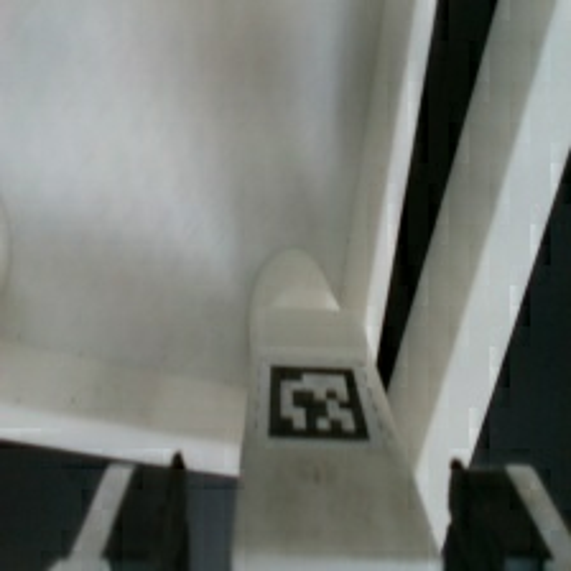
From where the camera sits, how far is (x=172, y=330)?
5.87 inches

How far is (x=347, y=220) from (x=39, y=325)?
0.11 m

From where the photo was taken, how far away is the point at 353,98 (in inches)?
5.71

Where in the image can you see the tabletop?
(154, 230)

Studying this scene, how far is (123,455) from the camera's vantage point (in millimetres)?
128

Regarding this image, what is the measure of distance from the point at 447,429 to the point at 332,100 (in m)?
0.08

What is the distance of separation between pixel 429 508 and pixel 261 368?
3.50 inches

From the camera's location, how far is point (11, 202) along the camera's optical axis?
5.22 inches

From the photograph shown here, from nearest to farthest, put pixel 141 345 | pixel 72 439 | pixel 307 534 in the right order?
pixel 307 534 → pixel 72 439 → pixel 141 345

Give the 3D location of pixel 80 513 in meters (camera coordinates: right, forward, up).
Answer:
(-0.082, 0.159, -0.052)

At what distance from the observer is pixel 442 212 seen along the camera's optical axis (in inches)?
6.24

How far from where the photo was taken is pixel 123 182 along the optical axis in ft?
0.45

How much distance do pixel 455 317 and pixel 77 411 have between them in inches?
4.99

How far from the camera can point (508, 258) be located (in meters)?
0.14

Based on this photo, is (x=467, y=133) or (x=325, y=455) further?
(x=467, y=133)

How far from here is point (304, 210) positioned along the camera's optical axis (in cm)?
14.9

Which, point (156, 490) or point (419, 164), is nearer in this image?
point (156, 490)

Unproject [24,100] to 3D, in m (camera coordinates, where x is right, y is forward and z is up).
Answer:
(-0.084, 0.128, 0.032)
